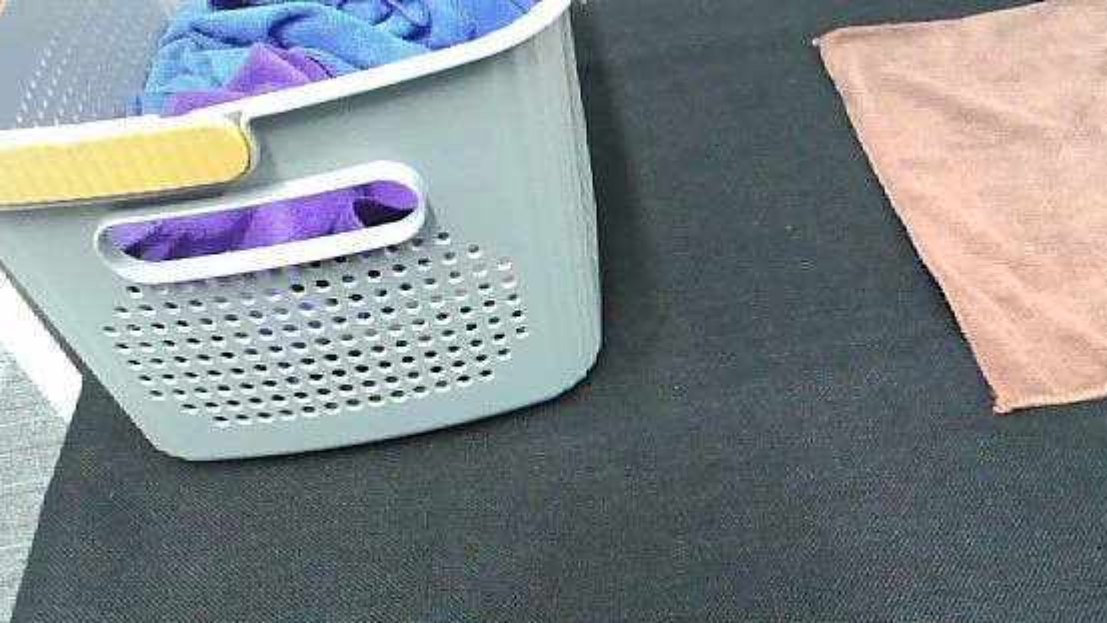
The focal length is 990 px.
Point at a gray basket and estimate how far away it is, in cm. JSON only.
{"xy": [453, 315], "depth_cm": 41.3}
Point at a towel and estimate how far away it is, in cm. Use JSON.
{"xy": [345, 35], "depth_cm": 53.0}
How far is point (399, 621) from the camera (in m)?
0.410
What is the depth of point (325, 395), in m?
0.438
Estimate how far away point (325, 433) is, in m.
0.458
